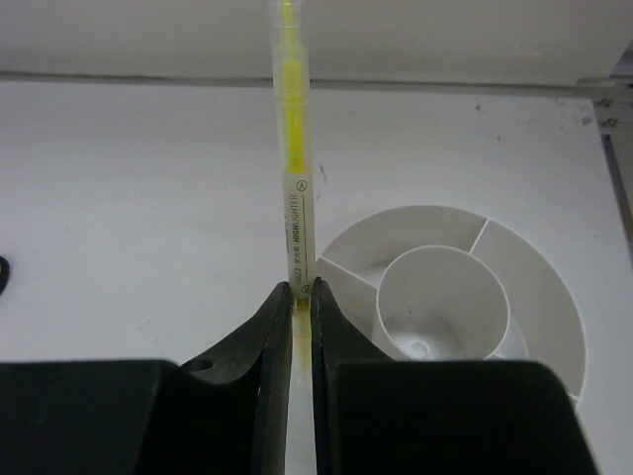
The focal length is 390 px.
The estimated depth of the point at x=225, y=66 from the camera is 18.9 inches.
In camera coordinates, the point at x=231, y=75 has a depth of 19.2 inches.
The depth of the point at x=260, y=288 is 12.9 inches.
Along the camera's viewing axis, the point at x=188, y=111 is 17.7 inches out.
